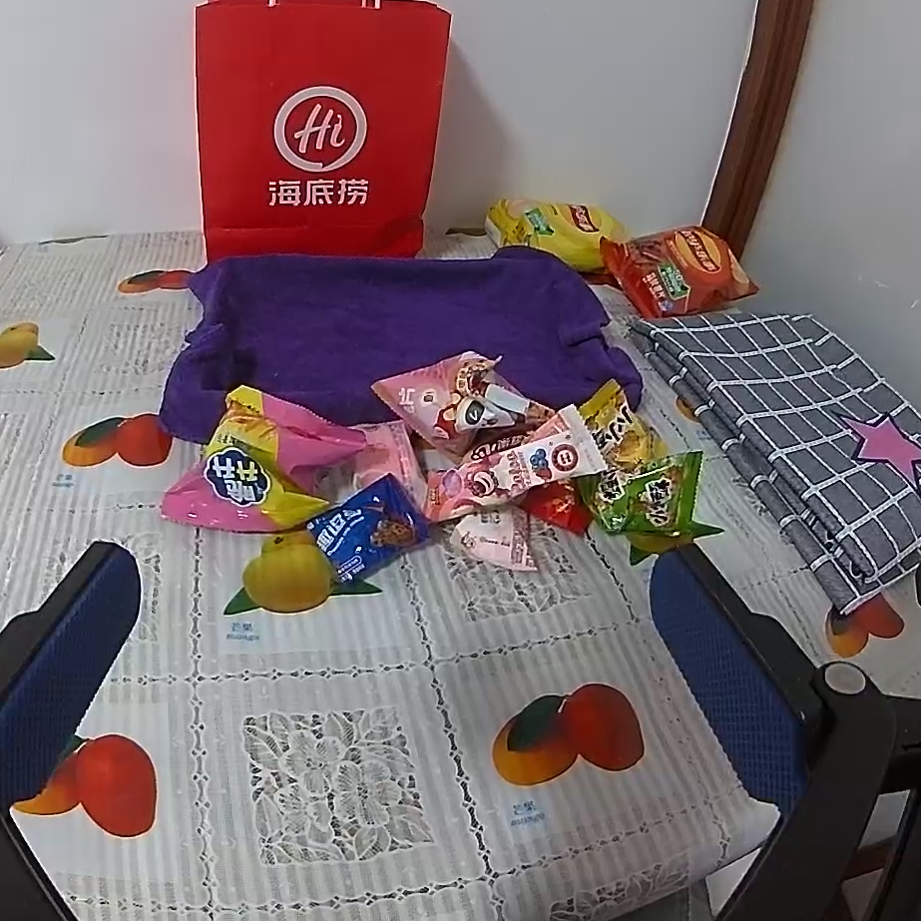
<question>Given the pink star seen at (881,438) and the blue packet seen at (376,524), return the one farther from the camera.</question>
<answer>The pink star.</answer>
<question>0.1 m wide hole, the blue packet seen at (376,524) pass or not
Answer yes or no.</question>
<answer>Yes.</answer>
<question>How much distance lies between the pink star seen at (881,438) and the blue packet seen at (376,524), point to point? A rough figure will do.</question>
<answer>~0.47 m.</answer>
